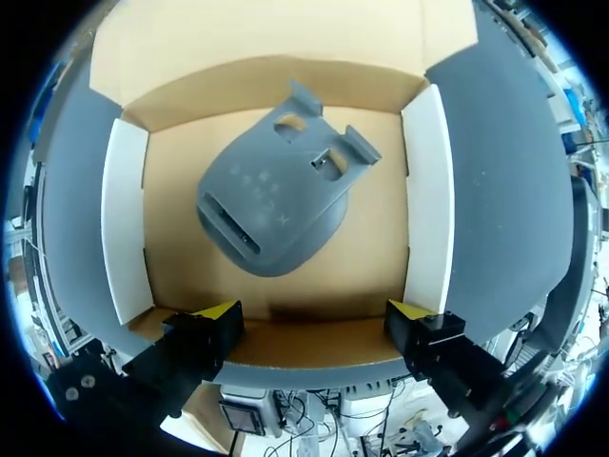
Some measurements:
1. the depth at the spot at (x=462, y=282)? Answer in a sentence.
Seen from the camera, the spot at (x=462, y=282) lies at a depth of 12.4 cm.
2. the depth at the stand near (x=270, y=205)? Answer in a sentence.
Seen from the camera, the stand near (x=270, y=205) lies at a depth of 11.3 cm.
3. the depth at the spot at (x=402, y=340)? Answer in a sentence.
Seen from the camera, the spot at (x=402, y=340) lies at a depth of 7.9 cm.
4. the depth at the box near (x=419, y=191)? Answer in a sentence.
Seen from the camera, the box near (x=419, y=191) lies at a depth of 11.0 cm.
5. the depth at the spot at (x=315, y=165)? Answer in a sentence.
Seen from the camera, the spot at (x=315, y=165) lies at a depth of 11.2 cm.
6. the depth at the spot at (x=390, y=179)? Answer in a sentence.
Seen from the camera, the spot at (x=390, y=179) lies at a depth of 12.2 cm.
